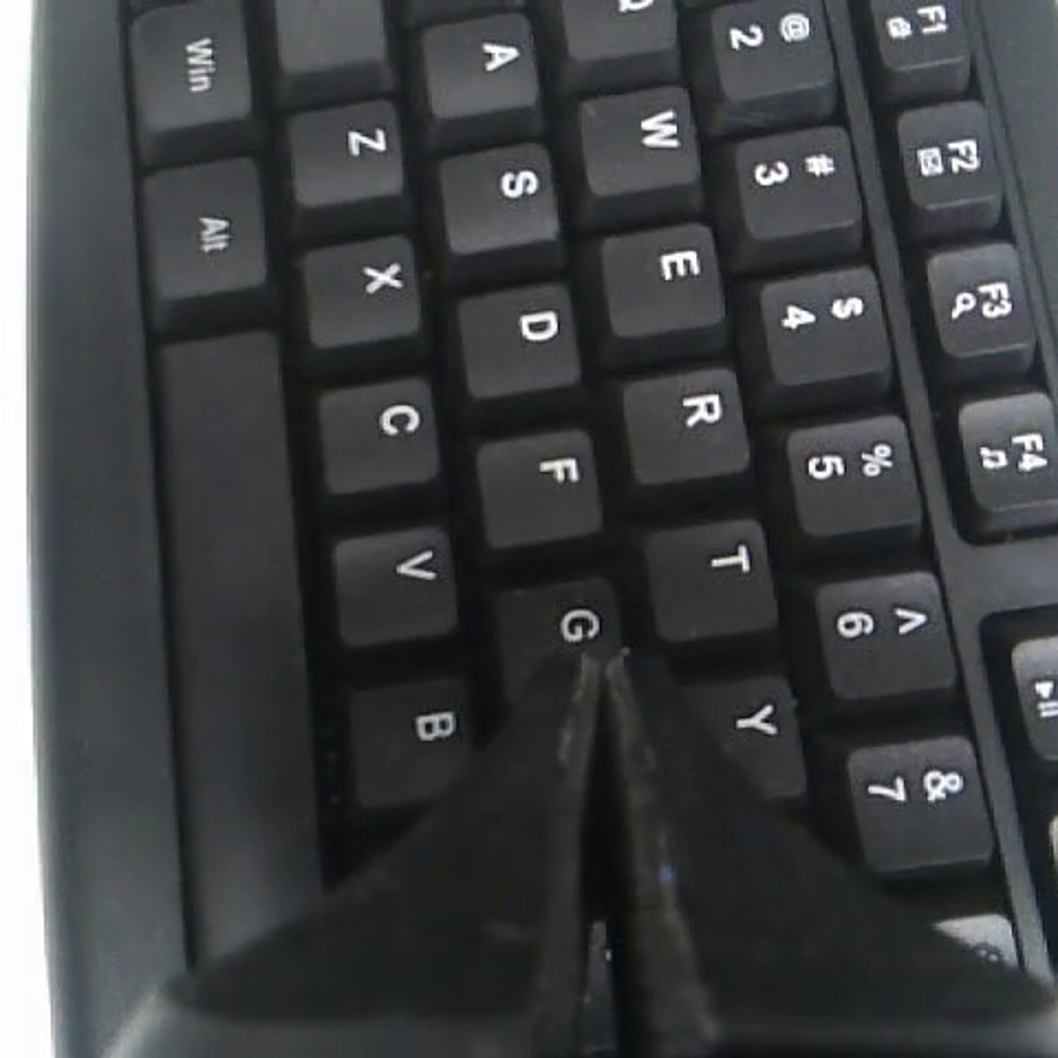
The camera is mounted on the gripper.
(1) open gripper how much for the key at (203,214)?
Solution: Approximately 16 mm.
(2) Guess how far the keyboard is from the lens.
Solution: 136 mm, roughly.
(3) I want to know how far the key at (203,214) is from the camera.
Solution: The depth is 142 mm.
